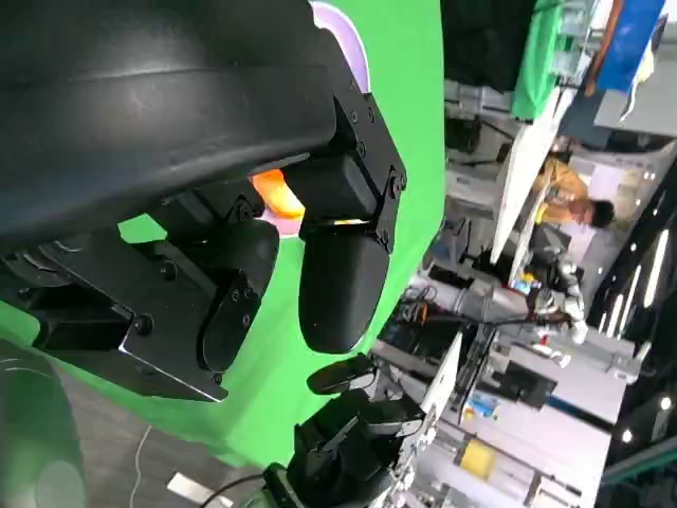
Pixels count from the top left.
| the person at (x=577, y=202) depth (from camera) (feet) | 8.7 |
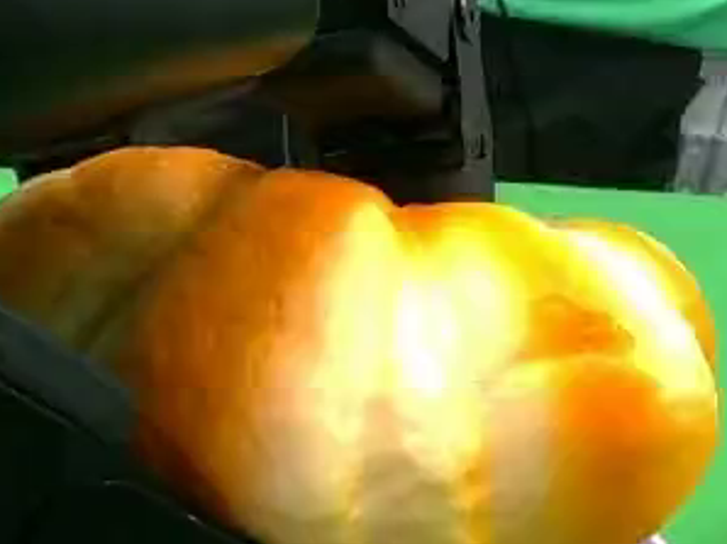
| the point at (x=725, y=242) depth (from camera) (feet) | 1.5 |
